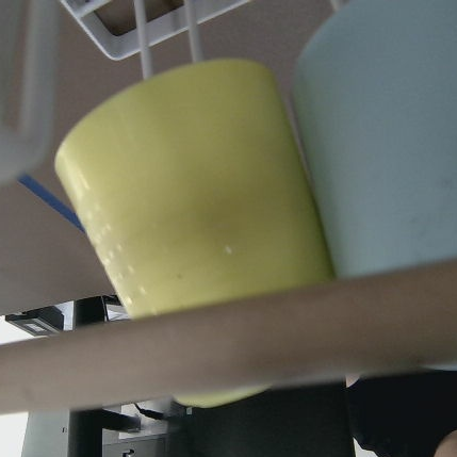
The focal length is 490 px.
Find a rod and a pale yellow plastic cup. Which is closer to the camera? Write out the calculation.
Rod: pixel (452, 311), depth ≈ 5.6 cm
Pale yellow plastic cup: pixel (182, 175), depth ≈ 12.2 cm
Comparison: 5.6 < 12.2
Closer to the camera: rod
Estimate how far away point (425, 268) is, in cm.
6.0
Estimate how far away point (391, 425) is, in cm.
109.3
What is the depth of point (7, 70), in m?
0.120
